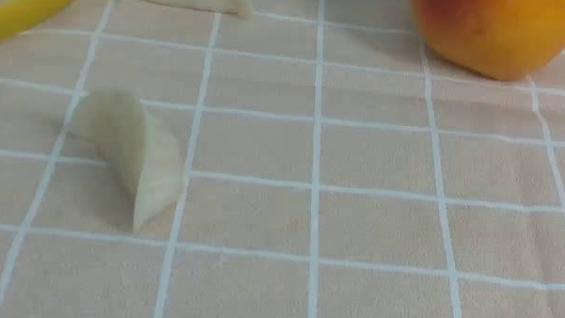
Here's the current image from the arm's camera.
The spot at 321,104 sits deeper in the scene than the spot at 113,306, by 9.0 cm.
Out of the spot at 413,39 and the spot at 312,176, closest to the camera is the spot at 312,176.
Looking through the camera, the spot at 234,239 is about 29.1 cm away.
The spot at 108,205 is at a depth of 29.6 cm.
